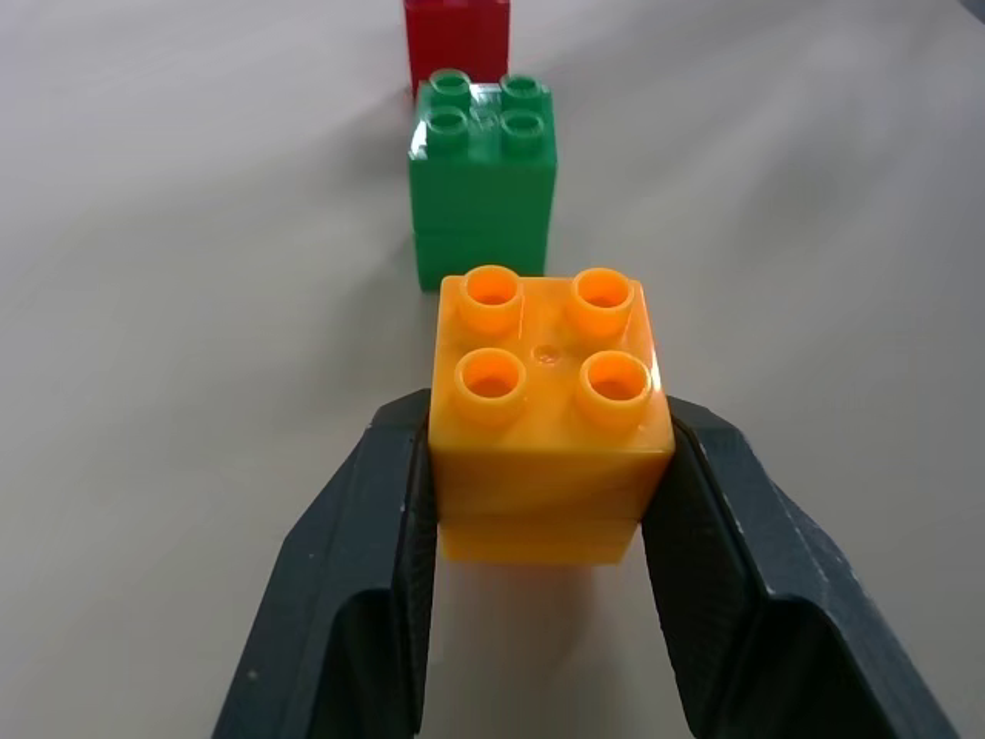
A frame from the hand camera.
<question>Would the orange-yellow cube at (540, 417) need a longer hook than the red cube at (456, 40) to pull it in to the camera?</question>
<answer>no</answer>
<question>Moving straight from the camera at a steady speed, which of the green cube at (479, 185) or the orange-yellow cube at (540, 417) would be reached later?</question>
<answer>the green cube</answer>
